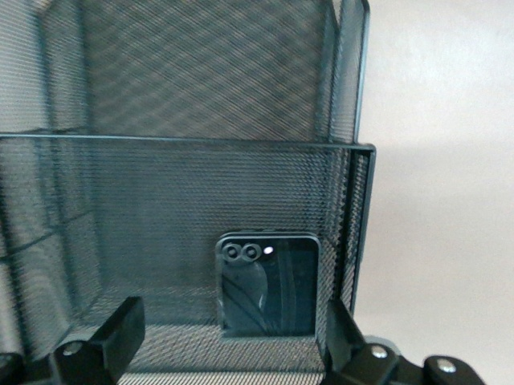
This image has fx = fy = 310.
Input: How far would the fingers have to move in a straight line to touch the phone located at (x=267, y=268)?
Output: Something like 5.4 cm.
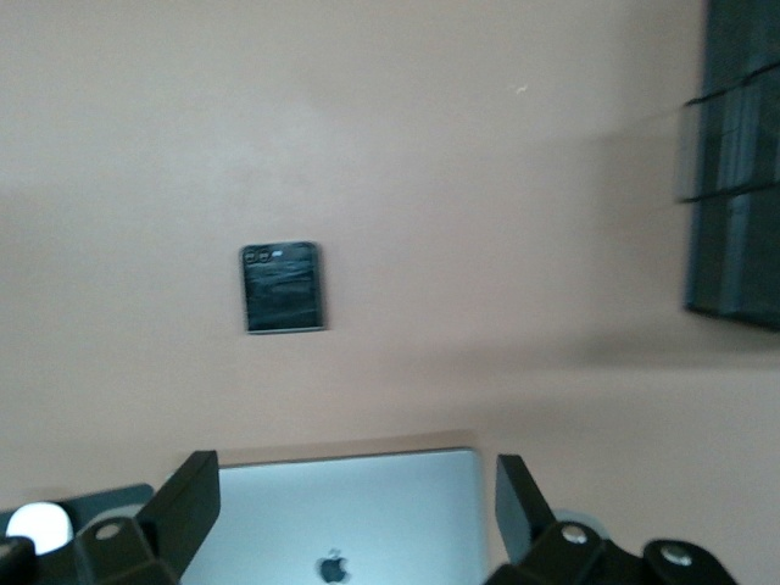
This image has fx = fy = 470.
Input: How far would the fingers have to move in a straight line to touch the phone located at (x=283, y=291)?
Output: Something like 30.2 cm.
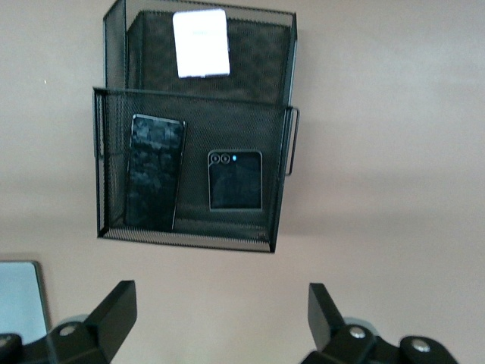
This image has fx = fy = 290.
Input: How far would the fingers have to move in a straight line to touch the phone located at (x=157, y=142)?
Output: Something like 27.0 cm.
